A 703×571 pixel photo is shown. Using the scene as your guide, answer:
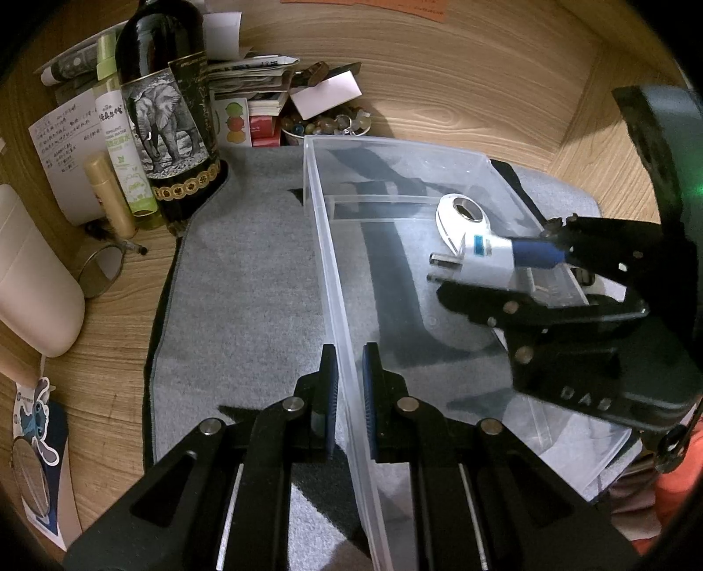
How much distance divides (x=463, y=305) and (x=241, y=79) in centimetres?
24.6

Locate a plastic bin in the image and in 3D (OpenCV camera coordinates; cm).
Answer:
[327,272], at (-1.0, -0.5, 11.0)

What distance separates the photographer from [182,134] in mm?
142

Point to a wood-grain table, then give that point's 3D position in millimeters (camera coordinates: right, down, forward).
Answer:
(462, 79), at (159, -296, 283)

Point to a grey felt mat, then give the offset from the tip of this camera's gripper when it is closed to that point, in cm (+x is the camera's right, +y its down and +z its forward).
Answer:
[246,281], offset (-7.7, -3.7, 5.7)

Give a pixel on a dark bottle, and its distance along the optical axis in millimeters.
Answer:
(169, 119), 126 millimeters

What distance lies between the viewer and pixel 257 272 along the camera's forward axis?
0.19 m

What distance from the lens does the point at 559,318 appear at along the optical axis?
79 mm

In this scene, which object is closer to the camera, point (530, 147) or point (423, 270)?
point (423, 270)

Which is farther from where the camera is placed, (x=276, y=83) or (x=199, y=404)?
(x=276, y=83)

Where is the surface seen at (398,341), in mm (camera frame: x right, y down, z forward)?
(31, 37, 175)

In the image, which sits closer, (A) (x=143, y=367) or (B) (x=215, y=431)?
(B) (x=215, y=431)

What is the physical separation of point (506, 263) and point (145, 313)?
256 mm

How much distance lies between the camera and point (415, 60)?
259 millimetres

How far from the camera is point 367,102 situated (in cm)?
30.9

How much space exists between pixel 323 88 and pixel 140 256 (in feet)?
0.83

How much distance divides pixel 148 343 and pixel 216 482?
16.2cm

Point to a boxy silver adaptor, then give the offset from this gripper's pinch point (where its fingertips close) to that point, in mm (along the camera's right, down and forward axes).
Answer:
(492, 255), offset (75, -50, -2)

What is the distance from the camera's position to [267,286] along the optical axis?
0.19 meters

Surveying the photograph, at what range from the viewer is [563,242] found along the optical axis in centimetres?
11.7

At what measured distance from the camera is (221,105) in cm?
18.9

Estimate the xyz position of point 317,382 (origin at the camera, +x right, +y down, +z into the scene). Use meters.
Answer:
(-0.012, 0.033, 0.088)
